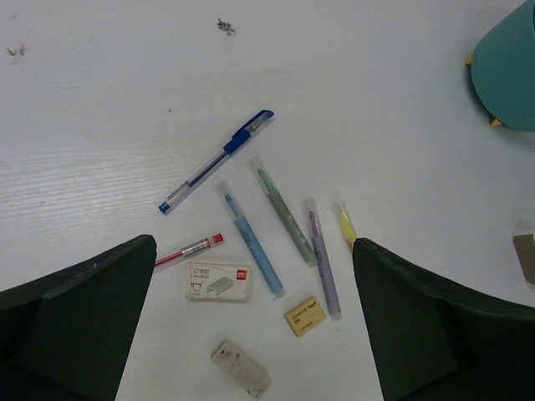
To line the gripper up with the tan eraser seen at (307,315), it needs to move 4 cm right.
The off-center distance of the slim yellow marker seen at (340,212) from the gripper centerline is 8 cm right.
Projected onto the approach axis, the distance from the fingertips to the white eraser seen at (214,281) comes to 5 cm.
In the gripper's forward direction, the gap from the tips to the tan eraser seen at (307,315) measures 3 cm.
The Euclidean distance from the gripper fingertips to the blue pen seen at (252,127) is 20 cm.
